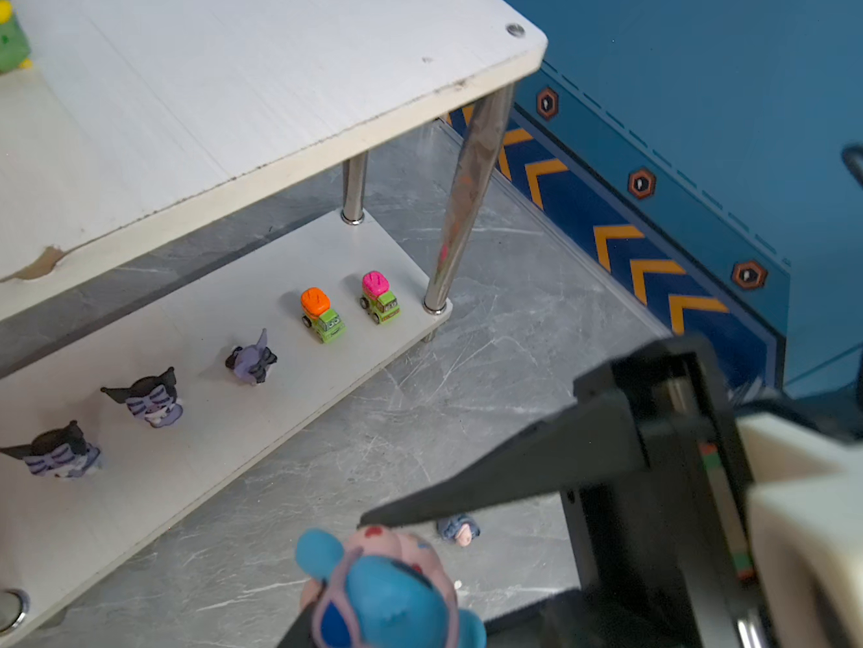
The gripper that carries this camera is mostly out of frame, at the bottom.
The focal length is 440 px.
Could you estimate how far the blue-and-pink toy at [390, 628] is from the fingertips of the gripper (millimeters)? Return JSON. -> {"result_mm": 15}
